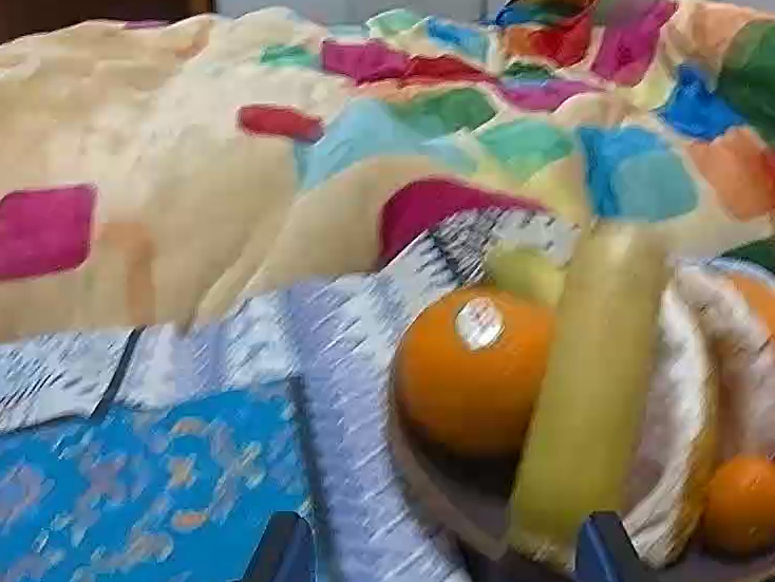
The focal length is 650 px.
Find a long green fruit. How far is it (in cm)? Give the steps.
Position in the image: (583, 437)
Edges: (543, 381), (644, 406)
Apparent size = sqrt((644 - 543)**2 + (406 - 381)**2) = 104 px
Actual size ~ 3.2 cm
Depth = focal length * actual size / apparent size = 650 * 3.2 / 104 = 20.0 cm
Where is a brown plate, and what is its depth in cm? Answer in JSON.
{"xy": [466, 494], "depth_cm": 22.4}
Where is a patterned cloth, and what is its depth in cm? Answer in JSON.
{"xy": [90, 175], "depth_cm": 45.1}
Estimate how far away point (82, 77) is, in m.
0.559
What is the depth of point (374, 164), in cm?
43.9
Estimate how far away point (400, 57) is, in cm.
85.2
